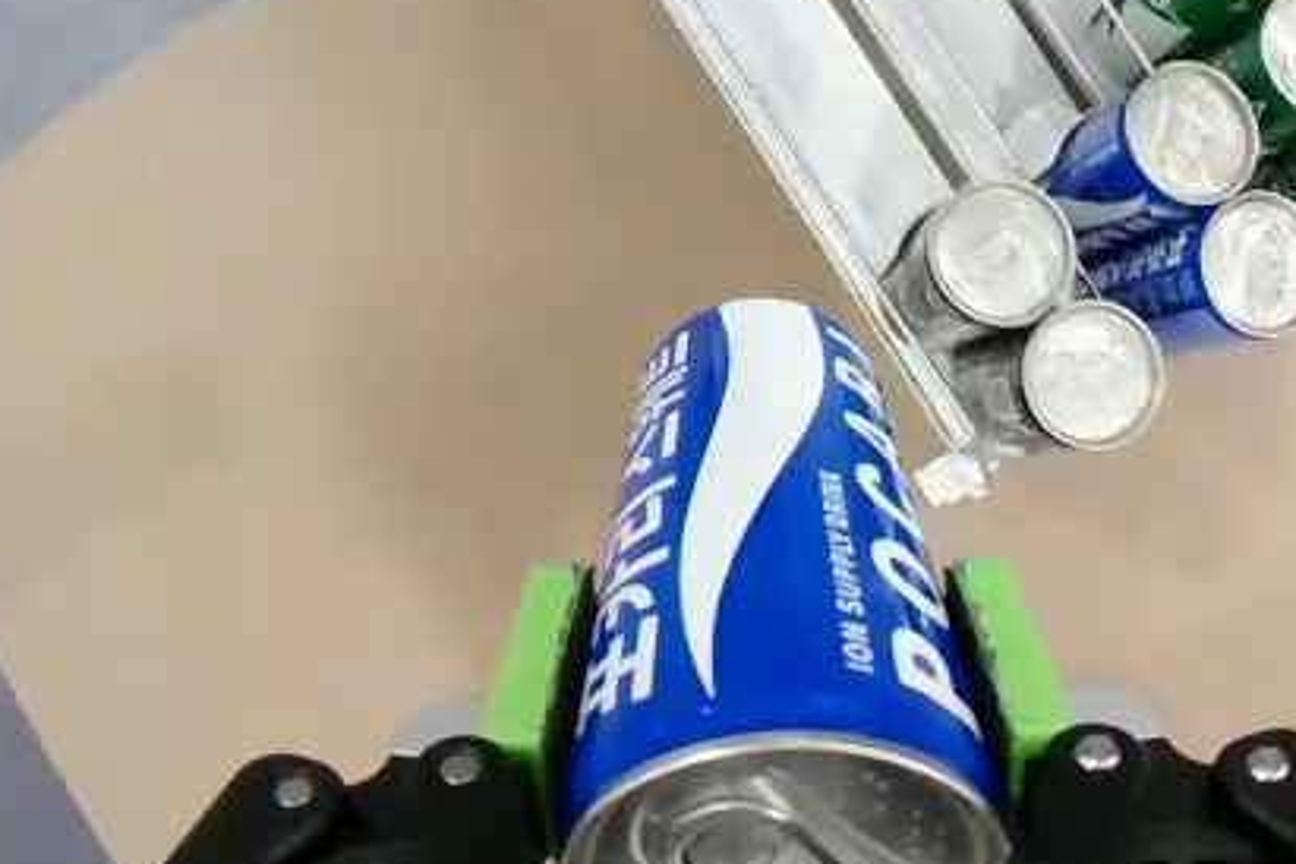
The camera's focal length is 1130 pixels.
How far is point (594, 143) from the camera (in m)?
0.503
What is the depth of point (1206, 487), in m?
0.506
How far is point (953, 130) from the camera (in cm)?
51.3
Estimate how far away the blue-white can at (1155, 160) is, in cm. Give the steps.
Physical size ~ 4.7 cm
Endpoints: (1124, 102), (1187, 219)
Size in the image = sqrt((1187 - 1124)**2 + (219 - 102)**2) = 133 px
Depth = focal length * physical size / size in the image = 1130 * 4.7 / 133 = 39.9 cm
